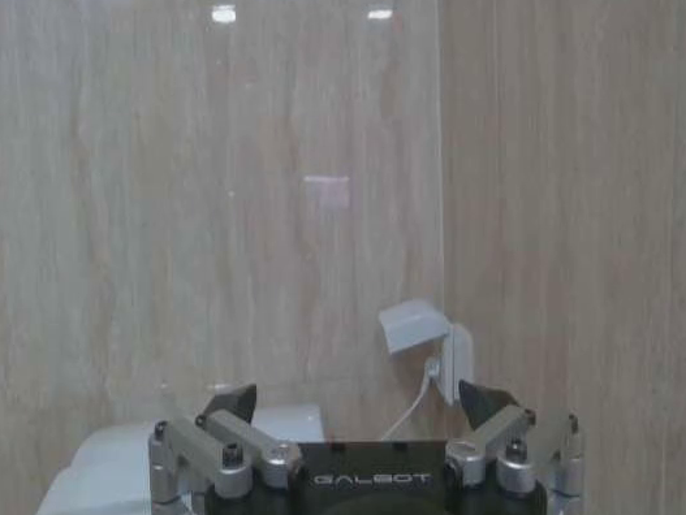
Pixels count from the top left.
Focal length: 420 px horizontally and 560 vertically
Compute the depth of the spot at <413, 375> in camera coordinates. A rough figure will do.

30 inches

The spot at <293, 402> — depth? A rough figure will do.

30 inches

Depth reading at the spot at <178, 241>? A rough figure will do.

29 inches

How far away does the spot at <61, 47> sit from the point where this was shot? A rough figure will do.

29 inches

what is distance of the spot at <298, 13> to the camera
A rough figure will do.

30 inches

camera to the spot at <431, 275> distance pls
A rough figure will do.

30 inches

